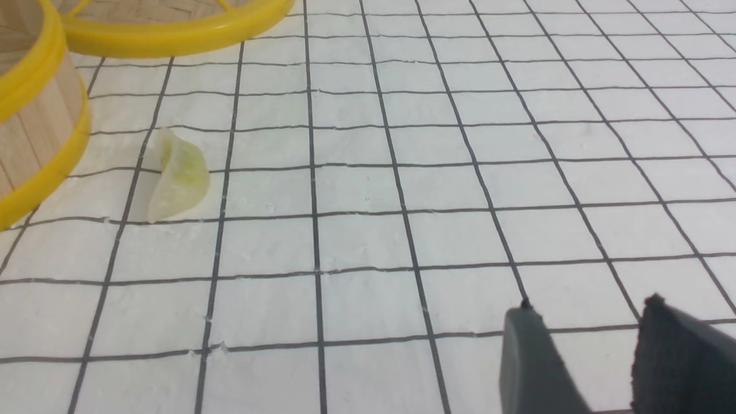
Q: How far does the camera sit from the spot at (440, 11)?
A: 19.6 in
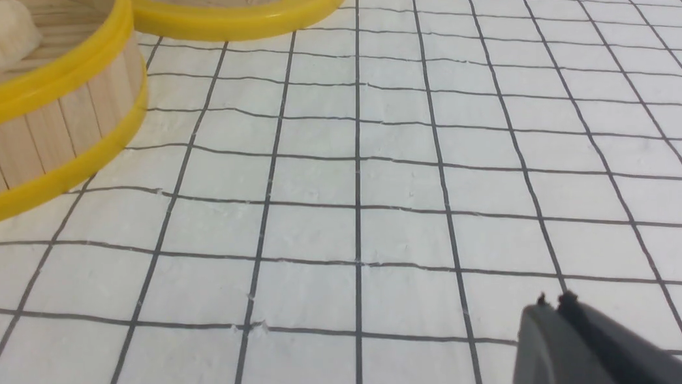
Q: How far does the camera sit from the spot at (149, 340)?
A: 9.6 in
